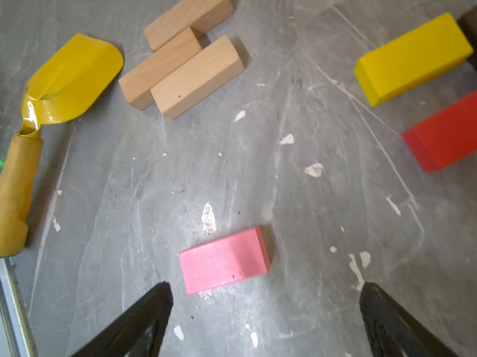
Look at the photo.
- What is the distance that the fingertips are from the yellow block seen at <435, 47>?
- Approximately 17.3 cm.
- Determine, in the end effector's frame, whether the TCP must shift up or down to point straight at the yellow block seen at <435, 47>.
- Up.
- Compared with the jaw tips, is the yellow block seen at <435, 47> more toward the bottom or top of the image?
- Top.
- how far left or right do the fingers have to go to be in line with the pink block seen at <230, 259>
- Left by 2.2 cm.
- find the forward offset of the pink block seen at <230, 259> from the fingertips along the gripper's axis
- Approximately 3.8 cm.
